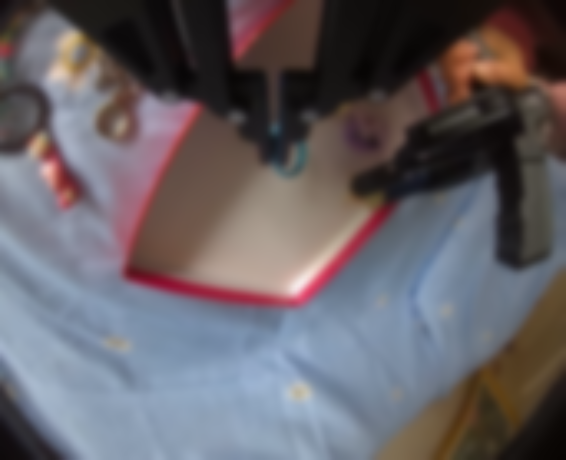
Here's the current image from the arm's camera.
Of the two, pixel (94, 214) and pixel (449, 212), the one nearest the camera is pixel (94, 214).
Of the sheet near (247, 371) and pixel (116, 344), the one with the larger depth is the sheet near (247, 371).
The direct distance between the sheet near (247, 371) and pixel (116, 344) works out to 22.5 cm.
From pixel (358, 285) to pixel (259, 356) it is 23.1 cm.
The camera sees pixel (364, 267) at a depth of 35.4 cm.
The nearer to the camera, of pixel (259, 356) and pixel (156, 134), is pixel (156, 134).
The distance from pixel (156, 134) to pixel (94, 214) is 7.7 cm.
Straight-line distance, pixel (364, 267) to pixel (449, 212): 34.9 cm.
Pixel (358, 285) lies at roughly 39.7 cm from the camera.
